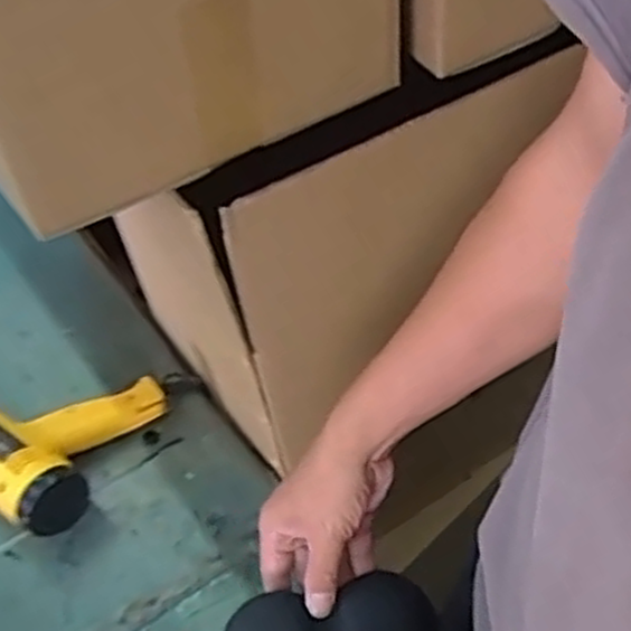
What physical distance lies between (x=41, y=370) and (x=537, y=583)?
748 mm

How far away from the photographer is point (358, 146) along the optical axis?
2.132 feet

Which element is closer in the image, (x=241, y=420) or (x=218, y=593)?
(x=218, y=593)

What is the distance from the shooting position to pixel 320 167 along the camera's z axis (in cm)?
64.0

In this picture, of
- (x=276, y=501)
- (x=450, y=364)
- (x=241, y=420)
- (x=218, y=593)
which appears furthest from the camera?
(x=241, y=420)

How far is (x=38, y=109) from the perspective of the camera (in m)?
0.58

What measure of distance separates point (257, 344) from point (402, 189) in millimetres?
169

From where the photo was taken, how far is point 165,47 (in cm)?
59.1

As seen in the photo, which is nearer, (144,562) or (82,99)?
(82,99)

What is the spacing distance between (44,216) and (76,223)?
21mm

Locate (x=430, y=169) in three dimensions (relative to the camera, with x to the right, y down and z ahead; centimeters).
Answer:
(9.2, -11.3, 68.7)

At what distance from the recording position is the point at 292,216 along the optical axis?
653 mm

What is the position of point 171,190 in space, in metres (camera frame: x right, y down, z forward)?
(-0.100, -0.086, 0.647)

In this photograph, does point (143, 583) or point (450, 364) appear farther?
point (143, 583)

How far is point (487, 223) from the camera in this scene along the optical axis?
51.7cm

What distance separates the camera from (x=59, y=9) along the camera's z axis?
54.0cm

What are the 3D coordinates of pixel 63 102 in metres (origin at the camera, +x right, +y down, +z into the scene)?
(-0.155, -0.129, 0.582)

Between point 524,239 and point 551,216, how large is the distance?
0.071 ft

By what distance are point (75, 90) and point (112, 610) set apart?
45.7cm

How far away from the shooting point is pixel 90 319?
1.01m

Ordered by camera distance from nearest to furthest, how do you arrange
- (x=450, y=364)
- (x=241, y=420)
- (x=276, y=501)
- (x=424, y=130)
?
(x=450, y=364) → (x=276, y=501) → (x=424, y=130) → (x=241, y=420)

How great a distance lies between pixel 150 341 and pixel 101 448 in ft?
0.52

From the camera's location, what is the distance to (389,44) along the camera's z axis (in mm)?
671
